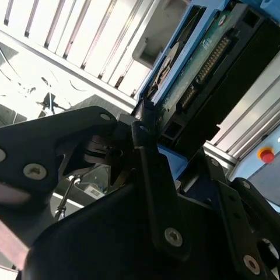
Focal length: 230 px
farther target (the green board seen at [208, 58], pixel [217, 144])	Pixel [217, 144].
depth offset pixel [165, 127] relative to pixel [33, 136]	39 mm.
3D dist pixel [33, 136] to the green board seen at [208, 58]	82 mm.
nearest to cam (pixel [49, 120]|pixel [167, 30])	Pixel [49, 120].
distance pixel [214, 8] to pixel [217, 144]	486 mm.
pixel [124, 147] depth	114 mm.
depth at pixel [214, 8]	118 mm.
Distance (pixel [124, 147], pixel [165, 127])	24 mm.
